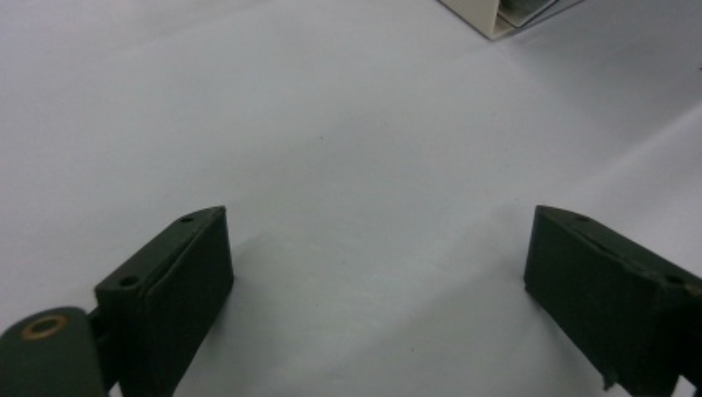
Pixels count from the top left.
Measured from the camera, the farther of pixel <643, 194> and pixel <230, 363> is pixel <643, 194>.
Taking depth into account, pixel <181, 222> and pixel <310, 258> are 3.8cm apart.
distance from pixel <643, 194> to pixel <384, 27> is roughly 11.6cm
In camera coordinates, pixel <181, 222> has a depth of 7.9cm.
